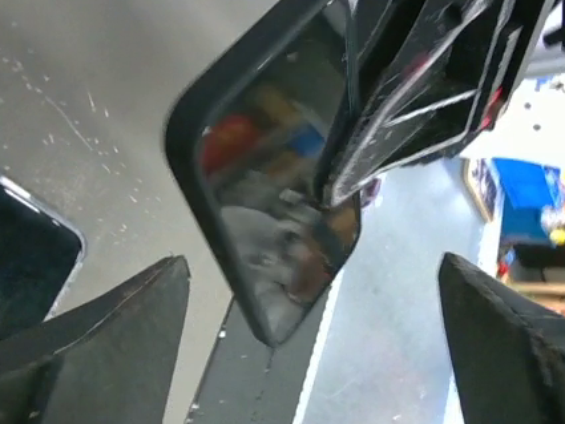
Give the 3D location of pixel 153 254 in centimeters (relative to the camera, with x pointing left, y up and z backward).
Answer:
(8.5, -2.8, -34.7)

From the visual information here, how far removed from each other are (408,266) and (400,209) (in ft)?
0.241

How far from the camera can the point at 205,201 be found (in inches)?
5.59

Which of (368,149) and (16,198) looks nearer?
(368,149)

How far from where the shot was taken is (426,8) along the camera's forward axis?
0.183m

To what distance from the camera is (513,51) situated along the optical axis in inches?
8.19

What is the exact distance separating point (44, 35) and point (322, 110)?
198mm

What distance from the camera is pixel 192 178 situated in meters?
0.134

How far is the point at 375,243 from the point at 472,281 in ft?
1.537

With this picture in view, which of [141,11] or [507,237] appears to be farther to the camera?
[507,237]

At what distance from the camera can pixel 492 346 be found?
101 millimetres

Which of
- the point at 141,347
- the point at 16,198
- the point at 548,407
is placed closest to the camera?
the point at 548,407

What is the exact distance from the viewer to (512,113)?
0.407 metres

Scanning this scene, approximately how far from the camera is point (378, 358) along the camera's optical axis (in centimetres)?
57.8

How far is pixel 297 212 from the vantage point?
193mm

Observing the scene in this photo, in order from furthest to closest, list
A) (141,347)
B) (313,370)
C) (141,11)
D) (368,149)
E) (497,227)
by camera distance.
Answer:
(497,227) > (313,370) > (141,11) > (368,149) > (141,347)

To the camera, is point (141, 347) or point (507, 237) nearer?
point (141, 347)

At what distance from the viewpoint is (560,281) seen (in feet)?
12.867

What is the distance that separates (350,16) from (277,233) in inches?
3.05

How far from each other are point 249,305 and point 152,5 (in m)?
0.244

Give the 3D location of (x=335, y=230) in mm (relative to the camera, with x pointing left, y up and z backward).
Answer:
(-24, -8, -231)

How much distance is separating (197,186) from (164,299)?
0.030 m

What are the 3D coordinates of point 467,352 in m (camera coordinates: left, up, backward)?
(-0.043, -0.033, -0.119)
